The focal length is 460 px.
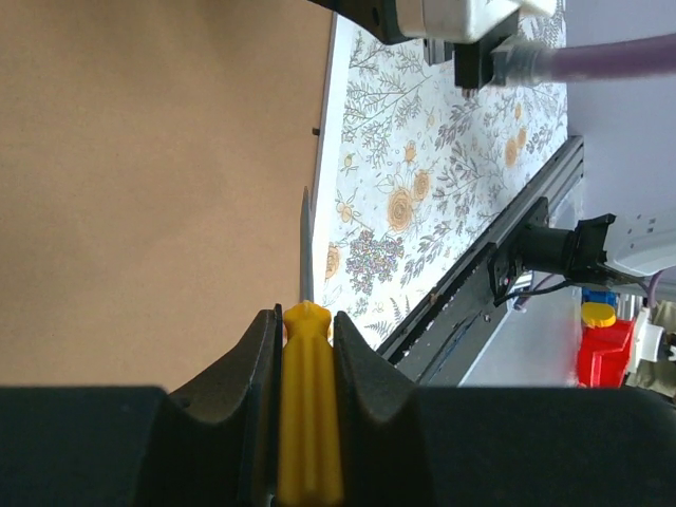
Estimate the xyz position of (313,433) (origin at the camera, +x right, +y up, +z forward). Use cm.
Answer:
(-0.5, -3.8, 9.6)

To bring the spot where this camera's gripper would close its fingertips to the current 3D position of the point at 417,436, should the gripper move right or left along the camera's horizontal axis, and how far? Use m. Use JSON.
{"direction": "right", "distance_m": 0.016}

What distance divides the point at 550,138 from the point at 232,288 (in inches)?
24.57

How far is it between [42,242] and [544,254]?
1.942 ft

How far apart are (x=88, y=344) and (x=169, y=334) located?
0.04 meters

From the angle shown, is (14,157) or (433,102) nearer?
(14,157)

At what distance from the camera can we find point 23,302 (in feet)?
0.64

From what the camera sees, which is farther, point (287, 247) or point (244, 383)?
point (287, 247)

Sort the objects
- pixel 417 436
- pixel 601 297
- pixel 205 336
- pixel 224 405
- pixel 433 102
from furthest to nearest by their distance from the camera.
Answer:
pixel 601 297, pixel 433 102, pixel 205 336, pixel 224 405, pixel 417 436

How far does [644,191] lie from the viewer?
831mm

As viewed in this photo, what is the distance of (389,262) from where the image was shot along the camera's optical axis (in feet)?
1.41

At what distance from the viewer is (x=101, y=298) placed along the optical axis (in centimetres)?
22.0

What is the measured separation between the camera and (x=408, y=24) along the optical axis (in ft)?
0.56

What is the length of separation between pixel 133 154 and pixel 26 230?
5.9cm

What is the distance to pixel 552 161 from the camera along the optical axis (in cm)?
77.3

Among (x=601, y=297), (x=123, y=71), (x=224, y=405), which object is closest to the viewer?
(x=224, y=405)

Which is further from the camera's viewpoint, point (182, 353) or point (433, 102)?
point (433, 102)

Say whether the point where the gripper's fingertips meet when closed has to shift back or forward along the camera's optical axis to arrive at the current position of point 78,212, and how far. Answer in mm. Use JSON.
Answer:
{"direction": "forward", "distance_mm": 56}

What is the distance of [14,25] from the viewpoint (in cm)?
17.6

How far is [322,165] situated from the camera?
343 mm

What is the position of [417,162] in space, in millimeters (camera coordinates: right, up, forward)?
(76, 88, 443)

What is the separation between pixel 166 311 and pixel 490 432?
0.24 m

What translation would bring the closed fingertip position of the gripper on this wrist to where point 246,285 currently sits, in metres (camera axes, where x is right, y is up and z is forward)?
(-0.048, 0.000, 0.137)

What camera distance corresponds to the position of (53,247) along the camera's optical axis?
0.655 ft

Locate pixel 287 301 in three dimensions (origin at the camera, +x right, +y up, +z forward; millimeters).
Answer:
(-35, -34, 317)

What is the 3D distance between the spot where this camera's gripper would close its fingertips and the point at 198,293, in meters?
0.13

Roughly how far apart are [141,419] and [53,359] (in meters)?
0.21
